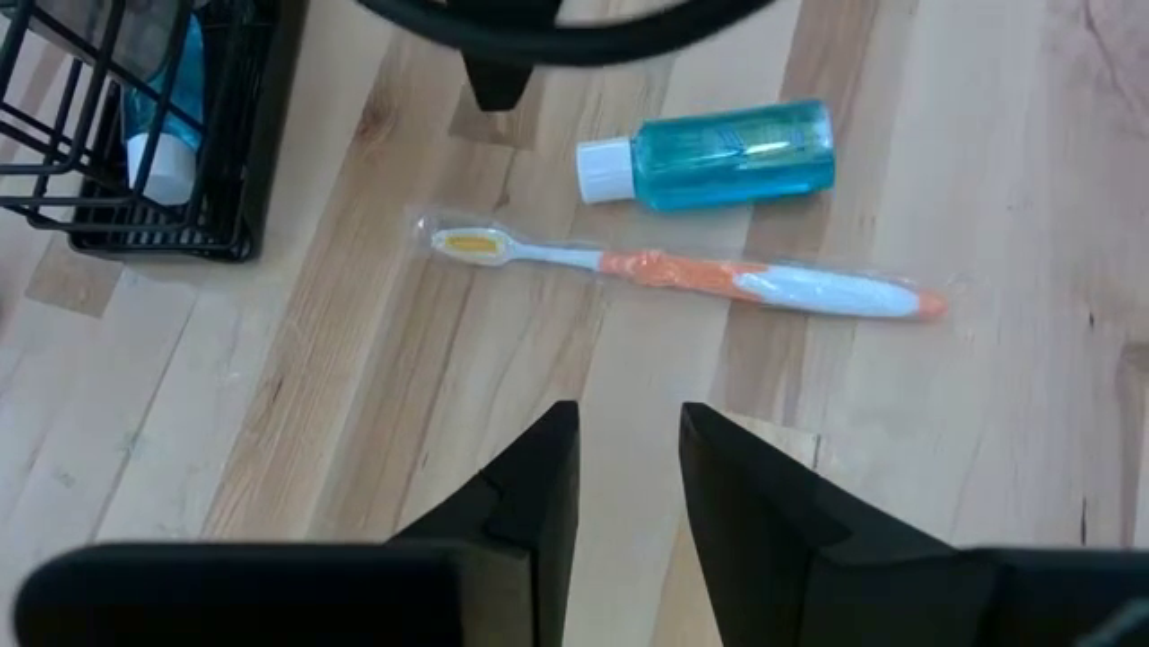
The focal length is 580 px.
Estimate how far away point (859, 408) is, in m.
0.196
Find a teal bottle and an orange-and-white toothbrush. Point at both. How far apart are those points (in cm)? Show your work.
Teal bottle: at (747, 155), depth ≈ 20.5 cm
Orange-and-white toothbrush: at (787, 286), depth ≈ 20.1 cm
Gap across the image ≈ 4.8 cm
Depth gap = 20.5 − 20.1 = 0.4 cm
Total distance = √(gap across the image² + depth gap²) = √(4.8² + 0.4²) = 4.8 cm
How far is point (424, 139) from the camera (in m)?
0.250
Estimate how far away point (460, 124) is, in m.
0.249
